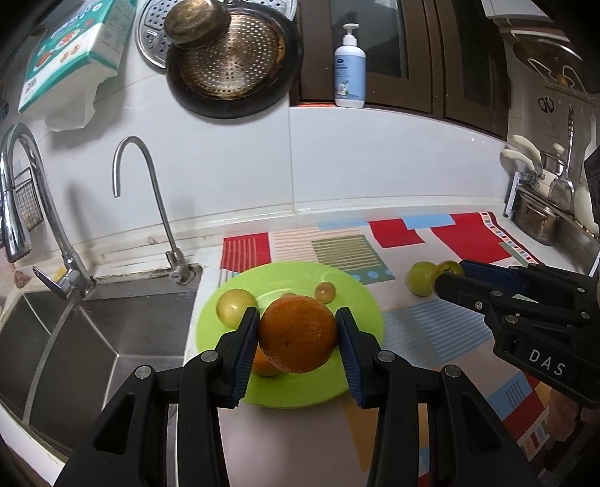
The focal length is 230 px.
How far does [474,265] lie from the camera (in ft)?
0.440

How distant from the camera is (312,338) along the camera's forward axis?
0.103m

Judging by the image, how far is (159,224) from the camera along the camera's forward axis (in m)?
0.419

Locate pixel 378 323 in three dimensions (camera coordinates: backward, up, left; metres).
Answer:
(-0.248, -0.081, -0.094)

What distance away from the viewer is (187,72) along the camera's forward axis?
242mm

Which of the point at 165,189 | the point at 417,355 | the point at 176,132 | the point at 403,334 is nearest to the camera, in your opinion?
the point at 417,355

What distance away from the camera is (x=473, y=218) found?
485 mm

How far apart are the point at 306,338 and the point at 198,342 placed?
18.6cm

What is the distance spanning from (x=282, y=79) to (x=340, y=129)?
145 mm

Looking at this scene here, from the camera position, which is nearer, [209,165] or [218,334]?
[218,334]

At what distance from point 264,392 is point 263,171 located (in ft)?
1.174

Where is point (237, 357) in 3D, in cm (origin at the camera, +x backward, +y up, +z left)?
(-7.9, -3.9, 2.3)

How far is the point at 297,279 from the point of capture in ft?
1.098

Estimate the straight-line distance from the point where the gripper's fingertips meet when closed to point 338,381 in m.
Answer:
0.117

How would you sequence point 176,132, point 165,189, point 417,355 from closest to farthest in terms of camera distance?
point 417,355, point 176,132, point 165,189

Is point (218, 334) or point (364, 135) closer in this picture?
point (218, 334)

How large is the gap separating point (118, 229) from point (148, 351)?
30.4 centimetres

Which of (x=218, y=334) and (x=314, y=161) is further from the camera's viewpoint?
(x=314, y=161)

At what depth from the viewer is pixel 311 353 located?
10.2cm

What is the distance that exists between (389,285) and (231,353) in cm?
29.8

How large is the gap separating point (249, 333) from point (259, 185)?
365mm

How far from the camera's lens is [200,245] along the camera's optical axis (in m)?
0.441

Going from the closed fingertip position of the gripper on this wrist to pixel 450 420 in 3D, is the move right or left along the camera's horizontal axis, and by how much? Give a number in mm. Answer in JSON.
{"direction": "right", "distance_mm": 45}

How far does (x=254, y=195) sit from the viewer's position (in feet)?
1.402

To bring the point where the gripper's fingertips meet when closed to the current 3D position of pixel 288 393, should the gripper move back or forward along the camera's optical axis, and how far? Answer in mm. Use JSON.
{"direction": "forward", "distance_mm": 57}

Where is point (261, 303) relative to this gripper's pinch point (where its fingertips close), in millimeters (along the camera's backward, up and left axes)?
(-173, -31, 47)

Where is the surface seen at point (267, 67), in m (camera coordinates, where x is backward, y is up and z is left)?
(-0.263, 0.285, 0.046)
